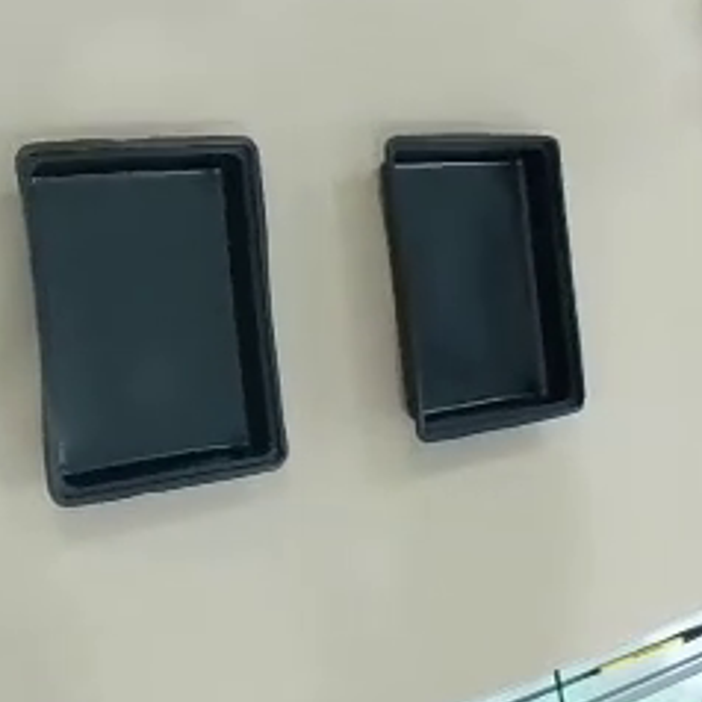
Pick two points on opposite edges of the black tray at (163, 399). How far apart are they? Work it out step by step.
Real size ≈ 18.8 cm
Edges: (136, 143), (169, 486)
Size in the image = √((169 − 136)² + (486 − 143)²) = 345 px
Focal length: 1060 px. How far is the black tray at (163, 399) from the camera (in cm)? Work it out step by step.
Distance = focal length × real size / size in the image = 1060 × 18.8 / 345 = 57.8 cm
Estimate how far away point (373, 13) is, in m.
0.65
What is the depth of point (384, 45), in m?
0.66
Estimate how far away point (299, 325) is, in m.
0.64
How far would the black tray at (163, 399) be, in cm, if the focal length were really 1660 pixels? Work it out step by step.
Distance = focal length × real size / size in the image = 1660 × 18.8 / 345 = 90.5 cm
